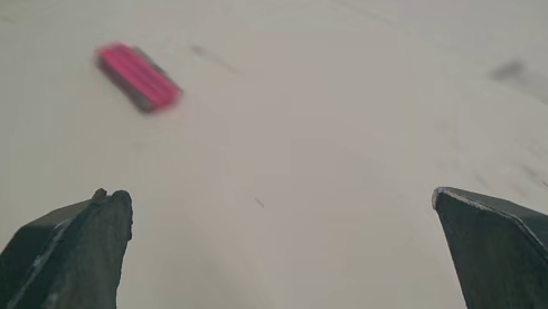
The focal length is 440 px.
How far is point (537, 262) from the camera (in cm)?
6.5
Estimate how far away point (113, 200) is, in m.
0.09
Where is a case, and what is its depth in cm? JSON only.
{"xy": [138, 76], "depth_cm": 21.2}
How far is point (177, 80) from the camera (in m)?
0.23
